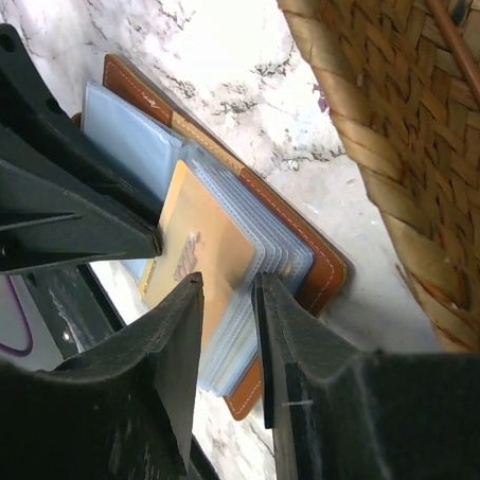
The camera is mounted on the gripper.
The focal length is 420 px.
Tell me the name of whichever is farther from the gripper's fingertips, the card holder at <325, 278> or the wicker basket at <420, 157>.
The wicker basket
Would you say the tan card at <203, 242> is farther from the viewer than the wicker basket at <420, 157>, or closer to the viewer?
Farther
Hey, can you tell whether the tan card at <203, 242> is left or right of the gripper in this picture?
Left
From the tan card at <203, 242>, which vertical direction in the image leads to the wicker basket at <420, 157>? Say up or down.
Up
